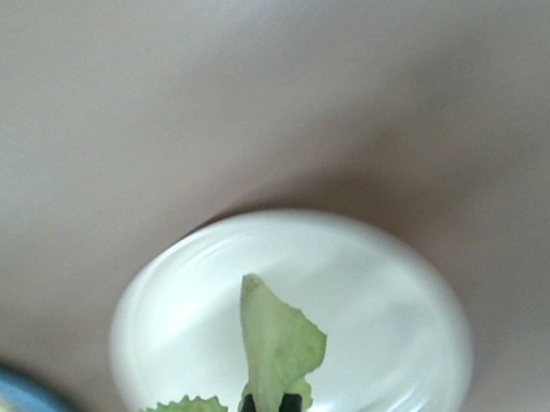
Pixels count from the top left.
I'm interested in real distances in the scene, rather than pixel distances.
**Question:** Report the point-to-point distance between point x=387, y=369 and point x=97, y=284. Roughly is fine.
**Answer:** 18 cm

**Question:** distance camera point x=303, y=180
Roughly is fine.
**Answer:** 26 cm

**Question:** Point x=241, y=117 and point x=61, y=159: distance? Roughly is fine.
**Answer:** 10 cm

